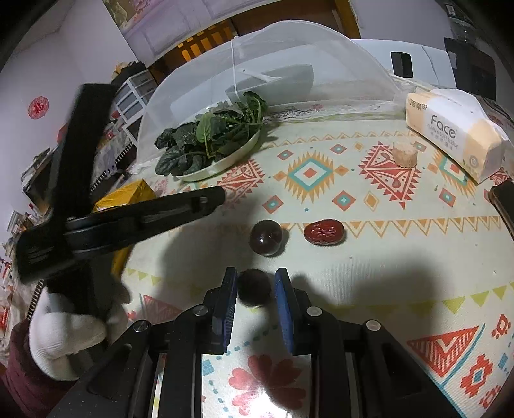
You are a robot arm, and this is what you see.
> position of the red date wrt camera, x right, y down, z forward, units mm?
(52, 8, 140)
